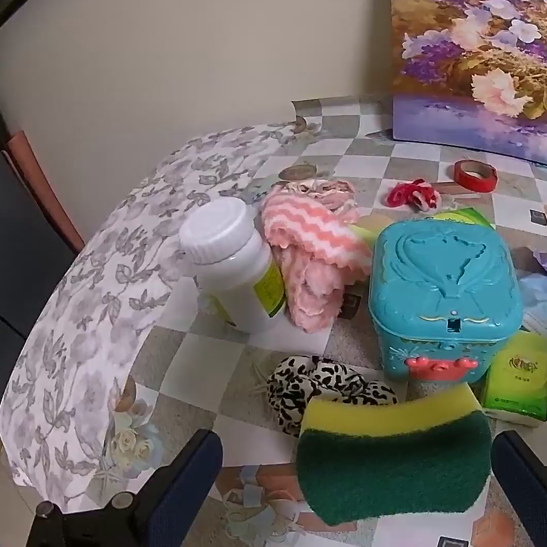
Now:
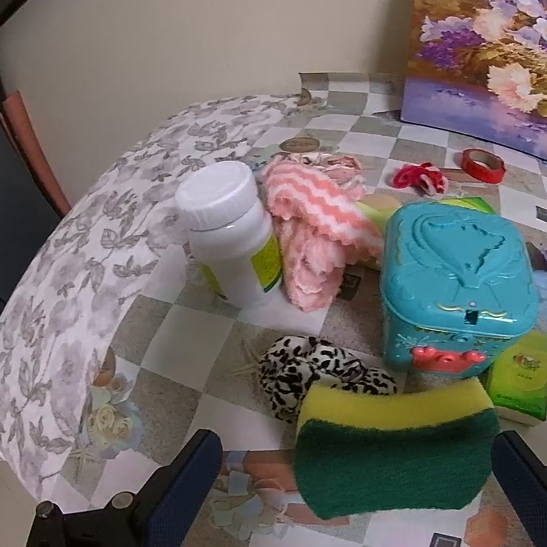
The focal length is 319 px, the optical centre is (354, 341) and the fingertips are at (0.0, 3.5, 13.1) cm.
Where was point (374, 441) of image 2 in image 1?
[368, 447]
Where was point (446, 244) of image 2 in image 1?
[426, 258]
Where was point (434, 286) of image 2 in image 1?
[416, 299]
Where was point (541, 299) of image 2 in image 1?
[536, 301]
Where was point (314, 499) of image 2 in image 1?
[318, 506]
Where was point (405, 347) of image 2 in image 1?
[399, 359]
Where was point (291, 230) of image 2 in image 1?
[291, 257]
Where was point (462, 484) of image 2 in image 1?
[458, 486]
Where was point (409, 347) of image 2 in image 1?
[403, 359]
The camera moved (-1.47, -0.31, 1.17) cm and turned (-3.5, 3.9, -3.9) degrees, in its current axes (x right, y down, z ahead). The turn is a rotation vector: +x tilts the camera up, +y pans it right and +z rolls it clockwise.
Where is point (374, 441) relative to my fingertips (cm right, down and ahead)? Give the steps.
Same point in image 1: (368, 447)
Lens distortion: small
Without the rotation = (368, 447) rotated by (3.5, -3.9, 3.9) degrees = (340, 426)
Shift in x = 340 − 374 = -34 px
Pixels from centre = 340 − 354 = -14 px
Depth = (focal length × move right − pixels from centre × move ahead) / shift = (319 × (-1.47) − (-14) × 1.17) / (-34) = (-468.93 − (-16.38)) / (-34) = -452.55 / (-34) = 13.3 cm
Right of the camera = (x − centre x) × depth / focal length = (374 − 354) × 13.3 / 319 = 0.8 cm
Down from the camera = (y − centre y) × depth / focal length = (441 − 341) × 13.3 / 319 = 4.2 cm
From the fingertips = (right, down, depth) − fingertips = (0.8, 4.2, 13.3) − (0.0, 3.5, 13.1) = (0.8, 0.7, 0.2) cm
Would closing now pinch that exact spot? yes
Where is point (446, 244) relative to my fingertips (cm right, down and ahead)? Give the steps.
Same point in image 1: (426, 258)
Lens distortion: small
Without the rotation = (426, 258) rotated by (3.5, -3.9, 3.9) degrees = (411, 243)
Shift in x = 411 − 446 = -35 px
Pixels from centre = 411 − 354 = 57 px
Depth = (focal length × move right − pixels from centre × move ahead) / shift = (319 × (-1.47) − 57 × 1.17) / (-35) = (-468.93 − 66.69) / (-35) = -535.62 / (-35) = 15.3 cm
Right of the camera ≈ 4.7 cm
Down from the camera ≈ -5.0 cm
From the fingertips = (right, down, depth) − fingertips = (4.7, -5.0, 15.3) − (0.0, 3.5, 13.1) = (4.7, -8.5, 2.2) cm
Would closing now pinch that exact spot? no
